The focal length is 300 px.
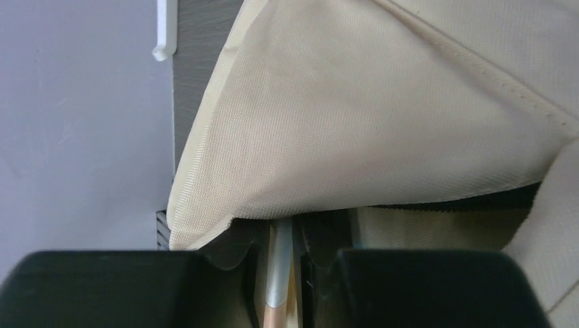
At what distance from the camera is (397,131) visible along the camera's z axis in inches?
4.82

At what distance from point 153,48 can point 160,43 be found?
0.243ft

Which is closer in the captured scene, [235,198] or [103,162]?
[235,198]

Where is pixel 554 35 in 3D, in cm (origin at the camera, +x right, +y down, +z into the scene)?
(11.2, -5.5, 12.2)

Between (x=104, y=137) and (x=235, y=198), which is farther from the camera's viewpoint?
(x=104, y=137)

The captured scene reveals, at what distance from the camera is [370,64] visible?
0.144 m

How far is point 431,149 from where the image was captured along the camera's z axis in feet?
0.383

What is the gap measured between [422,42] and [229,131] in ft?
0.330

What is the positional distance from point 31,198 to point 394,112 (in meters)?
0.577

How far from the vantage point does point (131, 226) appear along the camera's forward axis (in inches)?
23.54

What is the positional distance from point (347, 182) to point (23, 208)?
572mm

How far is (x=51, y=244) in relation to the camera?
508 millimetres

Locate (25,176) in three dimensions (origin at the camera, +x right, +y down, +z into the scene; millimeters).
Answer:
(-409, 14, 459)

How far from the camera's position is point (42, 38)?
16.92 inches

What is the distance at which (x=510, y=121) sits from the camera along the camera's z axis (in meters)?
0.114

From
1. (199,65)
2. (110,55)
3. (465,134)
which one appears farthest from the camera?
(110,55)

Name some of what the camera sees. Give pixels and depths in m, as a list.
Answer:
- thin pencil [278,273]: 0.112 m

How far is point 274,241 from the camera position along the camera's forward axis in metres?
0.110
